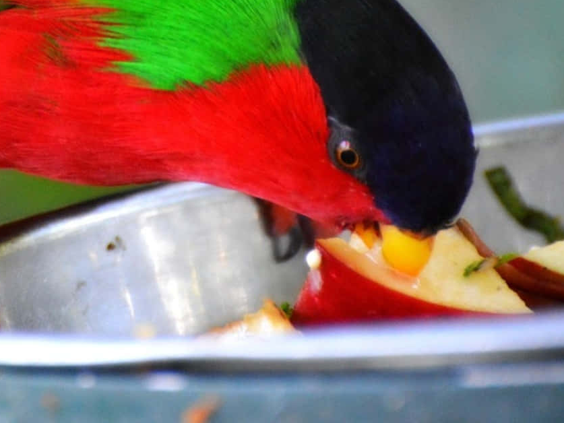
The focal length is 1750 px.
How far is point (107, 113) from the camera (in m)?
0.348
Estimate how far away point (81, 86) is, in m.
0.347
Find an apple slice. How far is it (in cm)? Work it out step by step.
Pixel: (396, 289)
Opposite edges: (304, 285), (505, 285)
Size in pixels = 505 − 304 = 201 px
True size ≈ 3.3 cm
Distance = focal length × true size / size in pixels = 1750 × 3.3 / 201 = 28.7 cm
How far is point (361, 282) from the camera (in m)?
0.283
